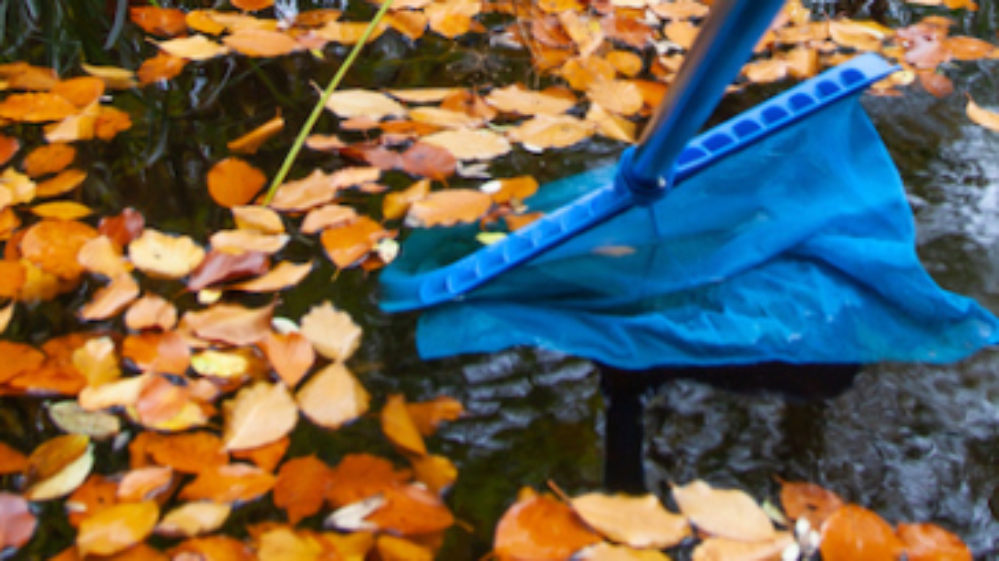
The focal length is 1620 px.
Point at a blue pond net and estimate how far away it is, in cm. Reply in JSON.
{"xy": [712, 269], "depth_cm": 113.7}
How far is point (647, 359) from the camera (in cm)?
109.0
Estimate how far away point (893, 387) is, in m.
1.090
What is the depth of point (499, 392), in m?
1.069
